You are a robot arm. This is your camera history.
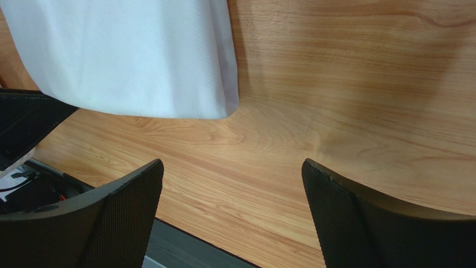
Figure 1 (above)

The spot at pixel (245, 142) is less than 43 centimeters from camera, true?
Yes
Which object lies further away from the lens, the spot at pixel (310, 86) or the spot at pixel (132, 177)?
spot at pixel (310, 86)
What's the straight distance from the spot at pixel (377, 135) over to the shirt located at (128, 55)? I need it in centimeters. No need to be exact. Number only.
16
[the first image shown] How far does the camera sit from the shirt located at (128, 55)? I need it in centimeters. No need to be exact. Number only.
16
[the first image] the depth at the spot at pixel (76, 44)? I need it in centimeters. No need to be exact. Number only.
17
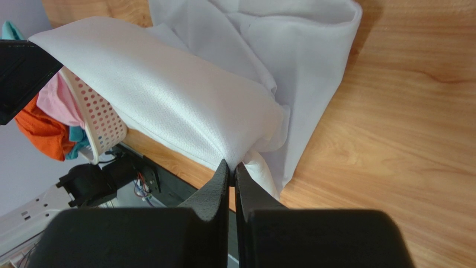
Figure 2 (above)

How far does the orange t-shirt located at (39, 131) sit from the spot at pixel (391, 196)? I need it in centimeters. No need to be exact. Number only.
58
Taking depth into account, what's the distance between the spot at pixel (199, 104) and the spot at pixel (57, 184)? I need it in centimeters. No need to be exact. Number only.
46
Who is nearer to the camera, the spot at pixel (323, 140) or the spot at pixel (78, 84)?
spot at pixel (323, 140)
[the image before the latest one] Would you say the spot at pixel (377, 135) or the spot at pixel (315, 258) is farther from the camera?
spot at pixel (315, 258)
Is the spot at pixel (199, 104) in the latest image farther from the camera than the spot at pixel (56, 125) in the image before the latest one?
No
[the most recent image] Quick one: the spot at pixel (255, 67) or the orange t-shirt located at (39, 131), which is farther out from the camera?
orange t-shirt located at (39, 131)
